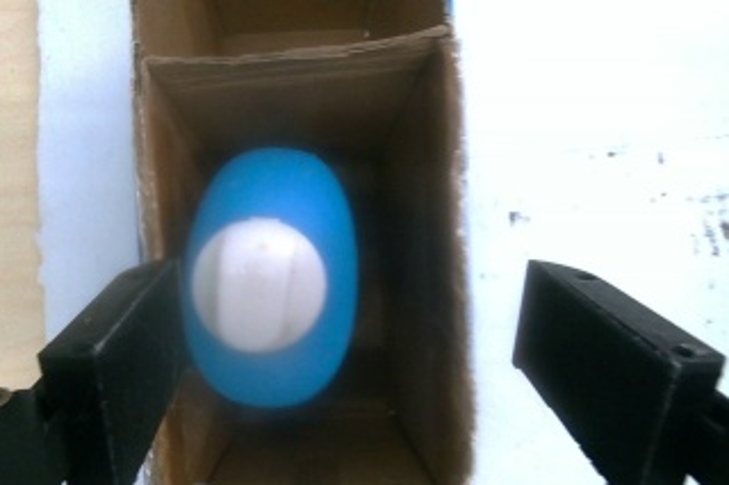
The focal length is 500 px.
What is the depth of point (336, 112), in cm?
20.4
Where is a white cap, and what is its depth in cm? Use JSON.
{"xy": [258, 288], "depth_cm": 11.2}
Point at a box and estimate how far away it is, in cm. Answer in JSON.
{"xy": [322, 76], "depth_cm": 16.7}
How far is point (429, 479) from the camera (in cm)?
17.7
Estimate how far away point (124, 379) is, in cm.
7.5
